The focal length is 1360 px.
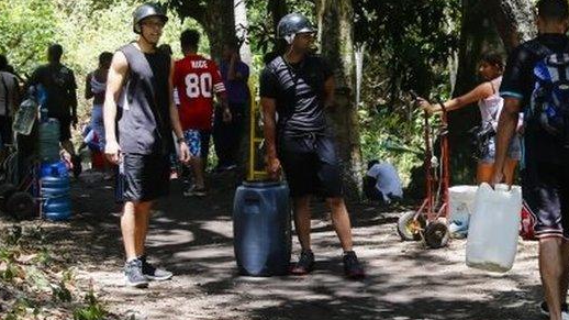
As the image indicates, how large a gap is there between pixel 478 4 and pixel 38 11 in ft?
54.3

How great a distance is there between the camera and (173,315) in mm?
8978

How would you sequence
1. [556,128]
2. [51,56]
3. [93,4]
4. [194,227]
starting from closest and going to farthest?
[556,128] < [194,227] < [51,56] < [93,4]

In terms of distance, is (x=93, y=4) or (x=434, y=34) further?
(x=93, y=4)

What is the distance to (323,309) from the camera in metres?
9.12

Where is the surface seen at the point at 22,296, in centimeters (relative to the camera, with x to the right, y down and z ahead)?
(-153, 80, 808)

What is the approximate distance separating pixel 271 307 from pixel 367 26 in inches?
343

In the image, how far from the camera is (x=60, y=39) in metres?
31.2

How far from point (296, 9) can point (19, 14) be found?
30.8ft

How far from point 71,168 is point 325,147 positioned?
9.76 metres

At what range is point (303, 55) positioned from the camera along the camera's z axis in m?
9.84

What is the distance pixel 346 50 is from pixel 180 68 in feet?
6.44

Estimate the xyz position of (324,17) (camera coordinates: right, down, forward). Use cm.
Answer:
(45, -159, 1515)

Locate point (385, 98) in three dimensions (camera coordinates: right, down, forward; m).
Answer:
(2.08, -1.28, 28.08)

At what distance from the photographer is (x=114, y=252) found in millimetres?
11871

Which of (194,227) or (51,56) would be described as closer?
(194,227)

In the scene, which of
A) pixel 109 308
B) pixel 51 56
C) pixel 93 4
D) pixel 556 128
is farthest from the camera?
pixel 93 4

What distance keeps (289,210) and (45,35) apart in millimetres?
19072

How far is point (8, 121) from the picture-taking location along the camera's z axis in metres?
15.7

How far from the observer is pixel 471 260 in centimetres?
770

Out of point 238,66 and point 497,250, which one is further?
point 238,66

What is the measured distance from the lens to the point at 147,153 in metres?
9.42

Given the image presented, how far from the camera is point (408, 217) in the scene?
12.0 metres
